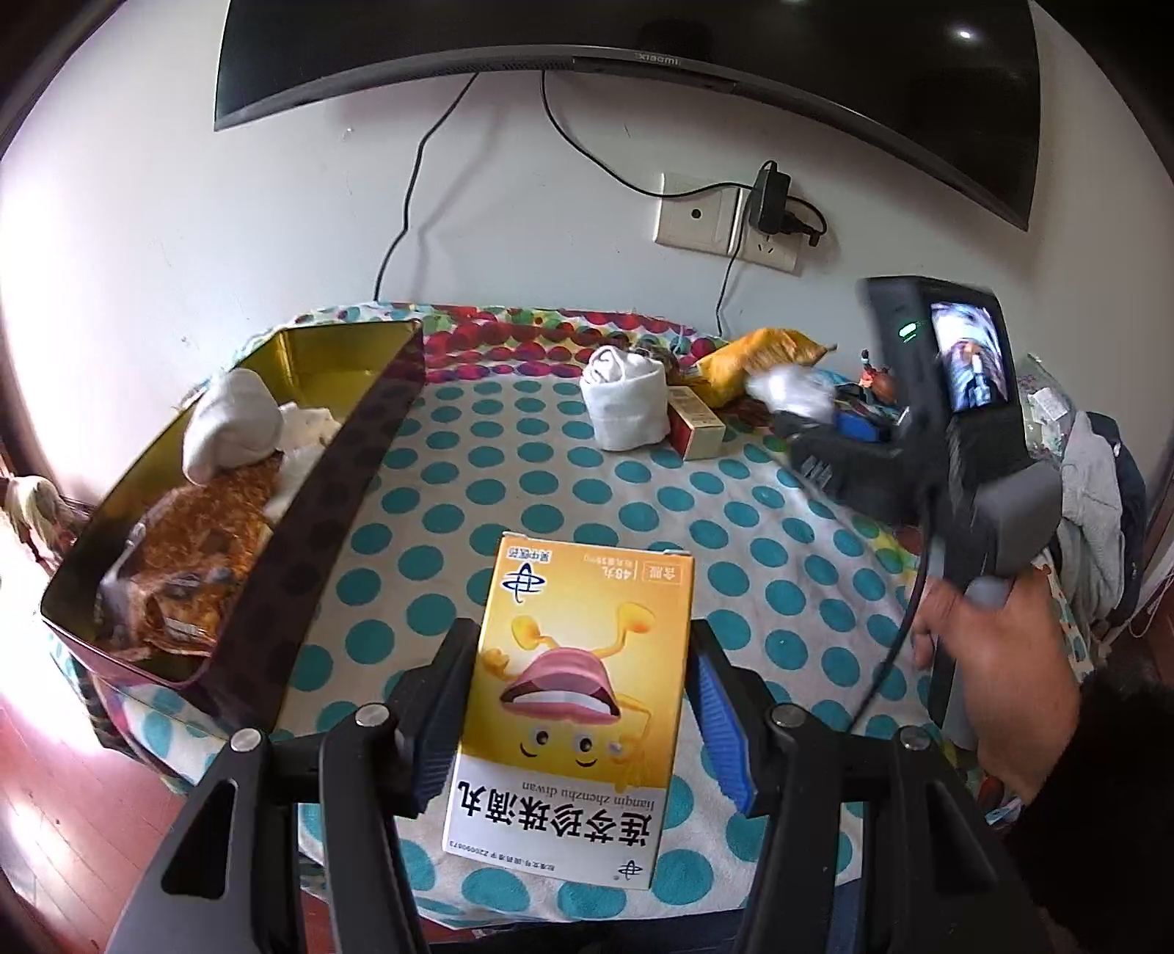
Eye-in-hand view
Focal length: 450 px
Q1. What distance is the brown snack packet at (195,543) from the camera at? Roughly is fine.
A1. The brown snack packet at (195,543) has a depth from the camera of 15 cm.

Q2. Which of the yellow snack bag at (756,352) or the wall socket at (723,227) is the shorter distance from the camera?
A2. In the depth comparison of the yellow snack bag at (756,352) and the wall socket at (723,227), the closer one is the yellow snack bag.

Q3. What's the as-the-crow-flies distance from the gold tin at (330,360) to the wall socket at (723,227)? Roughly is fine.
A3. The 3D distance between the gold tin at (330,360) and the wall socket at (723,227) comes to 43 cm.

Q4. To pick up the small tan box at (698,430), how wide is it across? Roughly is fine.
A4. A gripper closing on the small tan box at (698,430) needs an opening of about 4 cm.

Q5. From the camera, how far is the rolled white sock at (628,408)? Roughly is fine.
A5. The estimated depth of the rolled white sock at (628,408) from the camera is 30 cm.

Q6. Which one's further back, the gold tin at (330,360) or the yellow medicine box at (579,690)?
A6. Depth comparison of the gold tin at (330,360) and the yellow medicine box at (579,690): the farther is the gold tin.

